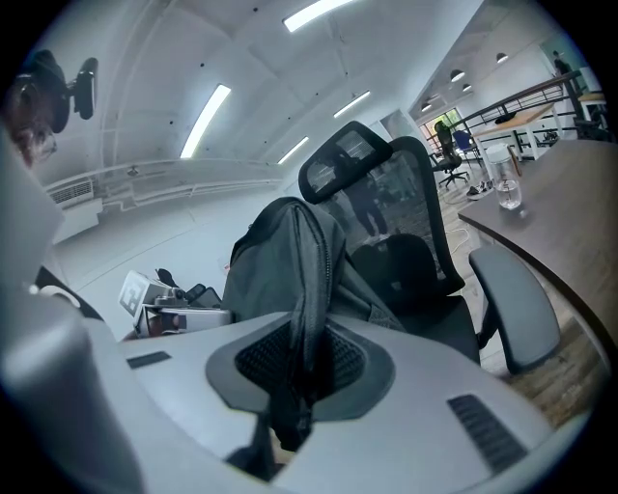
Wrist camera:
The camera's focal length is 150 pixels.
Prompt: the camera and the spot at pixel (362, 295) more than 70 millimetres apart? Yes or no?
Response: yes

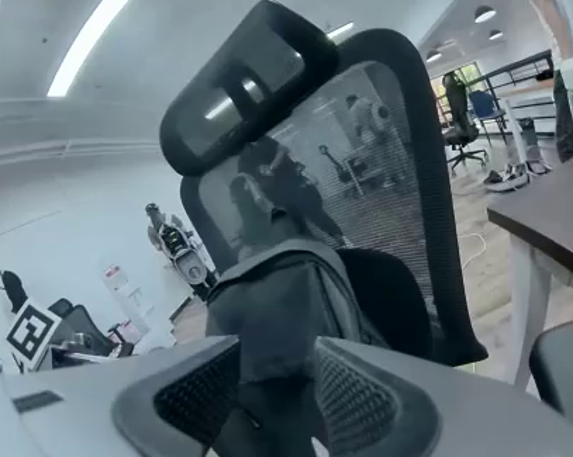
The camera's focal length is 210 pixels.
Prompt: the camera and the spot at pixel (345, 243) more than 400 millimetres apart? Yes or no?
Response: no

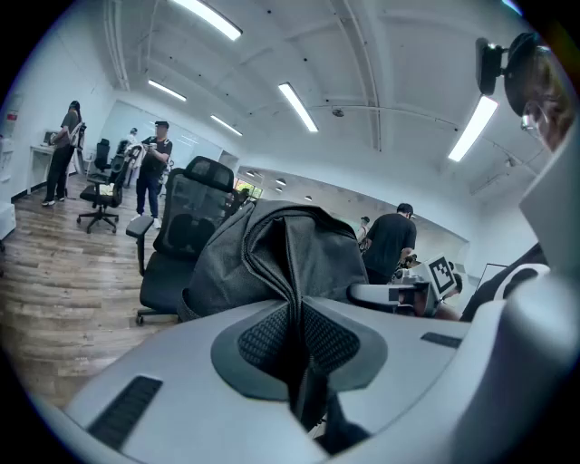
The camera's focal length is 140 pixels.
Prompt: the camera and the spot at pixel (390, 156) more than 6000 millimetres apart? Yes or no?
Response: no

